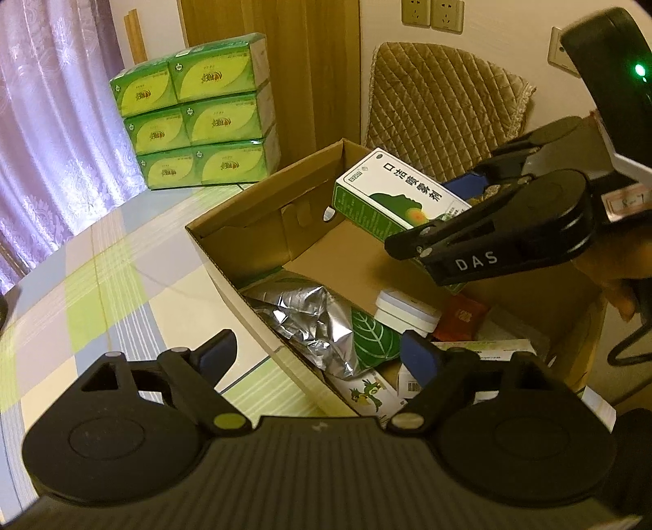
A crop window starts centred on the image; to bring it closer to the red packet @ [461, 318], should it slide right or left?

right

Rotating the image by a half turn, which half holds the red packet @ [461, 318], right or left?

left

